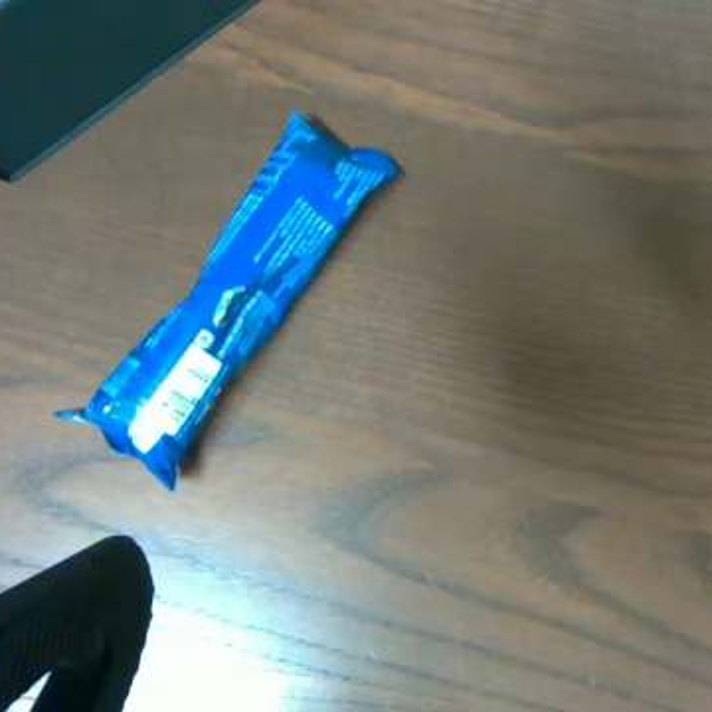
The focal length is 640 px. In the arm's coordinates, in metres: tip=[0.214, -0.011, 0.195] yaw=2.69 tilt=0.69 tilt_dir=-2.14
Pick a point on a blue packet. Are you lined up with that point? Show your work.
Blue packet: pixel (147, 408)
Going straight down, the gripper lands at: (404, 543)
Offset right in the image: about -0.109 m
Offset up in the image: about 0.054 m
Image right, in the arm's axes = (cos(yaw), sin(yaw)) = (cos(2.69), sin(2.69)) = (-0.900, 0.436)
Image up, in the arm's axes = (-sin(yaw), cos(yaw)) = (-0.436, -0.900)
Move = offset right * image right + offset up * image up = -0.109 * (-0.900, 0.436) + 0.054 * (-0.436, -0.900) = (0.075, -0.096) m
New position = tip + move = (0.214, -0.011) + (0.075, -0.096) = (0.289, -0.107) m
Distance to move = sqrt(0.075^2 + (-0.096)^2) = 0.122 m
Lined up (within 0.02 m)? 0.122 >= 0.02, so no
